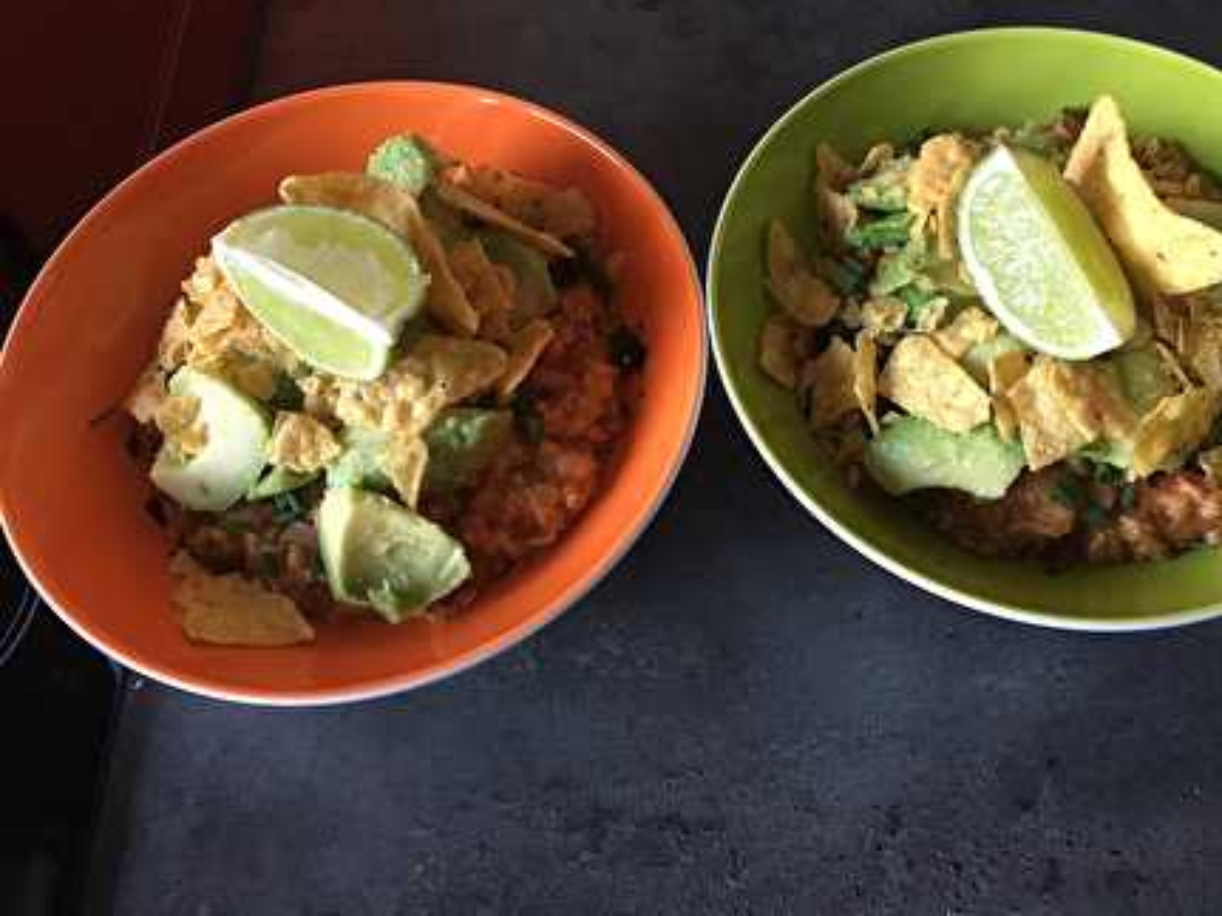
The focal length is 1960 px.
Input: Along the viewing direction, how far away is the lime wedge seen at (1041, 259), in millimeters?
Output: 506 mm.
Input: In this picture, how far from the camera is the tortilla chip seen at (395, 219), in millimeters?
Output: 523 mm.
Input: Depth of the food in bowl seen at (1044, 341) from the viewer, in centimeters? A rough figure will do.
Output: 51 cm.
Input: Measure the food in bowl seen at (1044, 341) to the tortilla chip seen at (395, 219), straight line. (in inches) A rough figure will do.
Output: 7 in.
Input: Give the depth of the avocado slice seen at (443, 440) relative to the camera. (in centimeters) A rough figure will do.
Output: 52 cm.
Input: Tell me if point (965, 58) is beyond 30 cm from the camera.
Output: Yes.
